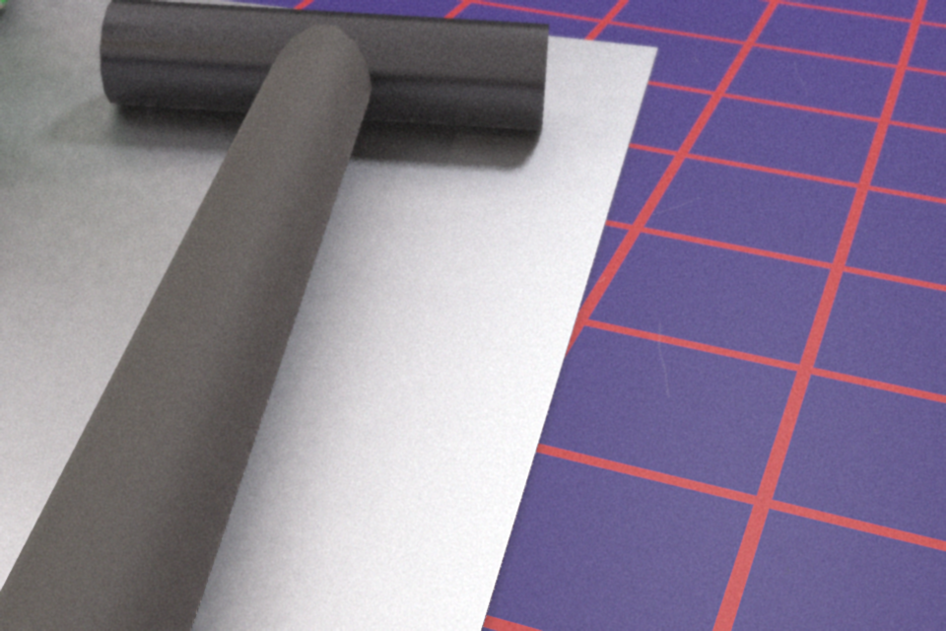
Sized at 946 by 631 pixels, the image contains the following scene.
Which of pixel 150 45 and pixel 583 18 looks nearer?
pixel 150 45

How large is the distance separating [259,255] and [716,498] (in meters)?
0.09

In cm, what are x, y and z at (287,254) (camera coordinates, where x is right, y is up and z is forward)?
(-3.4, 1.1, 26.6)

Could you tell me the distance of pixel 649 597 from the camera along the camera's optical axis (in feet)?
0.72

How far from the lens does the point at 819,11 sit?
469 mm

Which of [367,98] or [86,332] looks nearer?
[86,332]

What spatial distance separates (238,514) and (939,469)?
0.12 m

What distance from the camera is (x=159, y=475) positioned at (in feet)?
0.66

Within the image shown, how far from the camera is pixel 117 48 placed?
1.177 feet

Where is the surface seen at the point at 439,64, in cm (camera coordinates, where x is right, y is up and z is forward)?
(-0.8, 6.1, 35.6)

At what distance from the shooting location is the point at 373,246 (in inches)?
12.36

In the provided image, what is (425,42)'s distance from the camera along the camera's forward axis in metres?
0.36

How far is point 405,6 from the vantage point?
0.46 meters

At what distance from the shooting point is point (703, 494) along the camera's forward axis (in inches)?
9.61

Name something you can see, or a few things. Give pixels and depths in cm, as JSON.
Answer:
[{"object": "hammer", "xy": [236, 277], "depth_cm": 24.9}]

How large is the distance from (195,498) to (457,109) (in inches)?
7.07

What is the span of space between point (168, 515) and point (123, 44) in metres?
0.19
